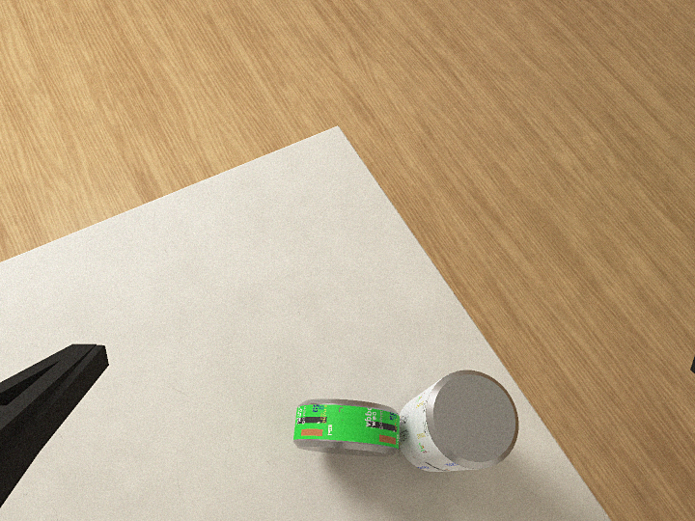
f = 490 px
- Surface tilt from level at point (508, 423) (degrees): 0°
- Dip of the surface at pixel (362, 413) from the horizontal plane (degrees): 10°
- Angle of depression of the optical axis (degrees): 65°
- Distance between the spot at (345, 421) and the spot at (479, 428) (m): 0.10 m
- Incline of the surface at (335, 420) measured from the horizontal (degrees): 17°
